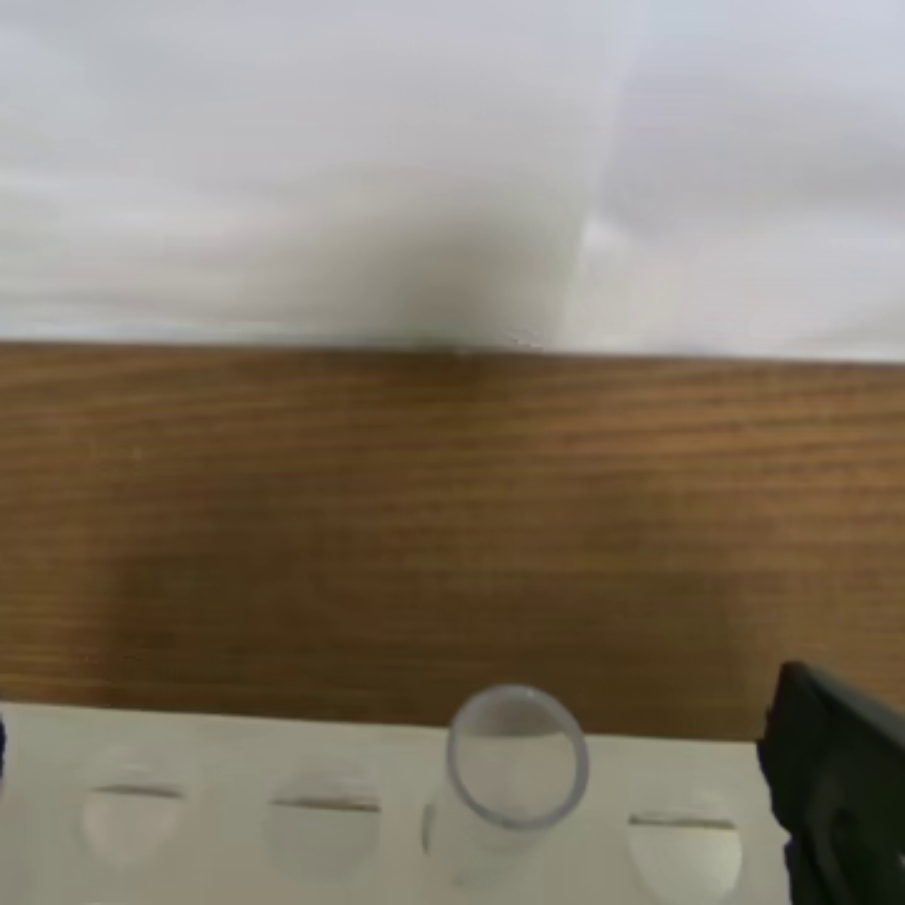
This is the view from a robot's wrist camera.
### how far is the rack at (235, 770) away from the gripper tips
Looks like 13.6 cm.

